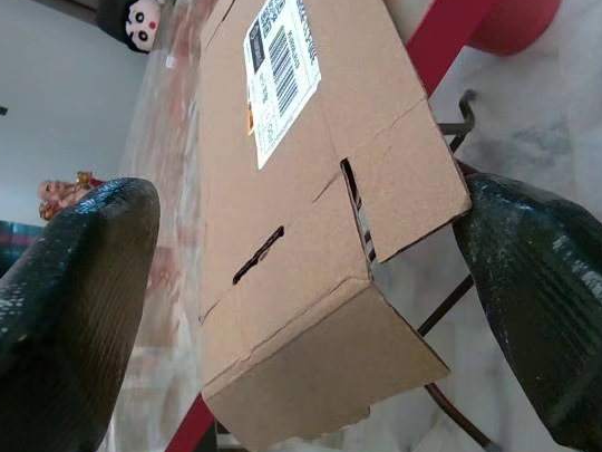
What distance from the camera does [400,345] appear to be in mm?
103

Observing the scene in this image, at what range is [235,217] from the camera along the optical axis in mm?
177

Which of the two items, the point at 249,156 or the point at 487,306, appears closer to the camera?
the point at 487,306

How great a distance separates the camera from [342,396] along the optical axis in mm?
118

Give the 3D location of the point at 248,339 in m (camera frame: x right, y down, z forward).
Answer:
(-0.016, 0.033, 0.131)

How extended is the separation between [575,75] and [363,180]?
0.92 metres

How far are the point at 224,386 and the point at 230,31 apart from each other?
8.04 inches

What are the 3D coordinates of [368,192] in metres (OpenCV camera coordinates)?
(0.015, -0.008, 0.102)

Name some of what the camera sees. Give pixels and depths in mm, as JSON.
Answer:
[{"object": "box", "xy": [308, 173], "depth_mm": 133}]

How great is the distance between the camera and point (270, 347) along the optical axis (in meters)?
0.12

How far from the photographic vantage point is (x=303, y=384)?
12.1 cm

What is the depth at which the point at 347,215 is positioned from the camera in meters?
0.11

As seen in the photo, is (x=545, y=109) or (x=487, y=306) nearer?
(x=487, y=306)

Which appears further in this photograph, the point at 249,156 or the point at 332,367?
the point at 249,156

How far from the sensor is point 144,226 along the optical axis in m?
0.09

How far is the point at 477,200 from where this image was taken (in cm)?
8.2

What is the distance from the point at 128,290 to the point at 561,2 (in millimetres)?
1045

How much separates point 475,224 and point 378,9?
7.7 centimetres
